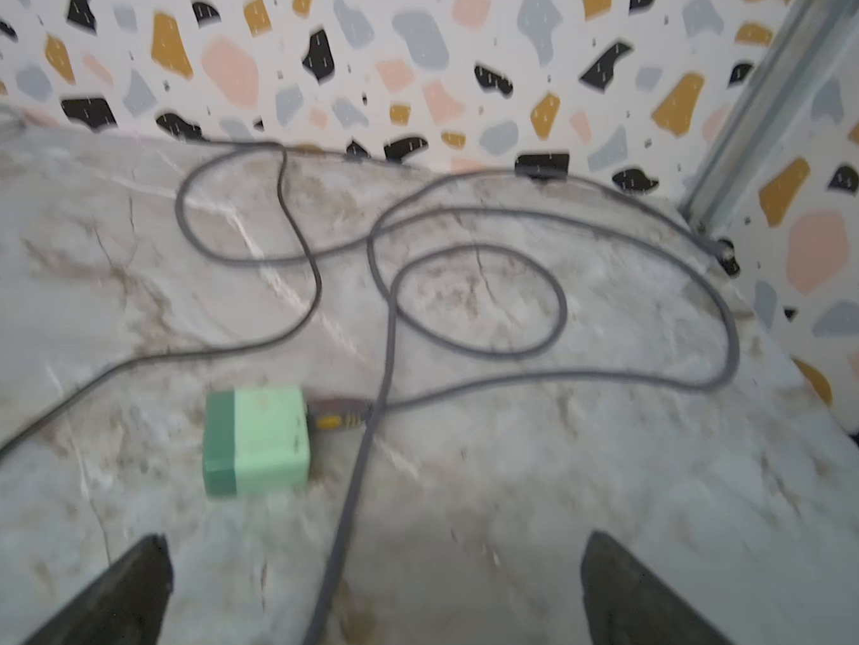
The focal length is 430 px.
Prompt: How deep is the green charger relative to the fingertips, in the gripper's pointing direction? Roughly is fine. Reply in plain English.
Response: Along where the gripper points, the separation between its tips and the green charger is 8 centimeters.

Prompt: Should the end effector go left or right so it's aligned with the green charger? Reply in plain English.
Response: In the photo, the green charger is found to the left of the gripper.

